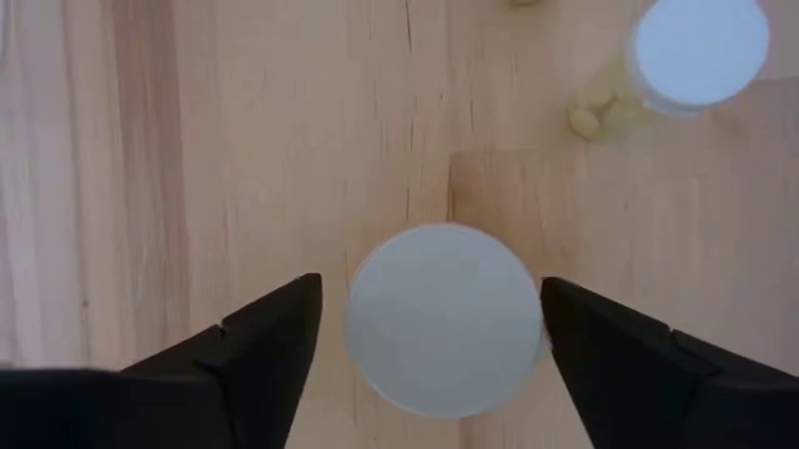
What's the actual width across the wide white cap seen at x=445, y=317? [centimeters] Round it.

4 cm wide.

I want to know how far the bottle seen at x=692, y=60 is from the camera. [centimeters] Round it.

Roughly 9 cm from the viewpoint.

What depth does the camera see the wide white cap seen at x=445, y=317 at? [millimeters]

It's roughly 91 mm from the lens.

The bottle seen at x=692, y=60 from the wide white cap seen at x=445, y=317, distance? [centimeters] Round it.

I get 8 cm.

